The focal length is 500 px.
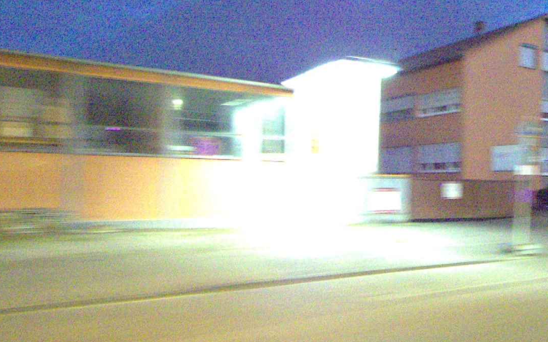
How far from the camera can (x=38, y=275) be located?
27.9ft

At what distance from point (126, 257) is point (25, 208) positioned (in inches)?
183

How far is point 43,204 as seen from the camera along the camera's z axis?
13.4m

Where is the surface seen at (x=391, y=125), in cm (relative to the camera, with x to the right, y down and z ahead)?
(737, -271, 3058)

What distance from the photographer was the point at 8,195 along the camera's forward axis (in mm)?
13093

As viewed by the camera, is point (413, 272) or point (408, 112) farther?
point (408, 112)

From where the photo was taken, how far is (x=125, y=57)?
13.9 metres

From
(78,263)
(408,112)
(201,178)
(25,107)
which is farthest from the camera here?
(408,112)

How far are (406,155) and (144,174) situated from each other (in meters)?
18.9

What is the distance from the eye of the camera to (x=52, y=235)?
42.2 ft

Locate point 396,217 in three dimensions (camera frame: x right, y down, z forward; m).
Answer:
(4.49, 1.65, 17.92)

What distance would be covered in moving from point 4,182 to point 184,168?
4374mm

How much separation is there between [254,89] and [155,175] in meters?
3.90

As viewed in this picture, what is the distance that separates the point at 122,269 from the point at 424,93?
22.8 m

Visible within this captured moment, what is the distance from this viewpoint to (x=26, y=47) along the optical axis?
13.4m

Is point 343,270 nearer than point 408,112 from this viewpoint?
Yes

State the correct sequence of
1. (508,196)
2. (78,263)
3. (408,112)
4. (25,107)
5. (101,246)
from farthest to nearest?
(408,112), (508,196), (25,107), (101,246), (78,263)

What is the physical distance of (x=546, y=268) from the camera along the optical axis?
354 inches

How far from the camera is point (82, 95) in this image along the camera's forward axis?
546 inches

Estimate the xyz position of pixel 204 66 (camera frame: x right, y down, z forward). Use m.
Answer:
(-2.00, -2.94, 14.98)

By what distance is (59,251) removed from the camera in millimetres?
10834

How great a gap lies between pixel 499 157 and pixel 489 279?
1682cm

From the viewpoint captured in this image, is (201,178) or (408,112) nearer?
(201,178)
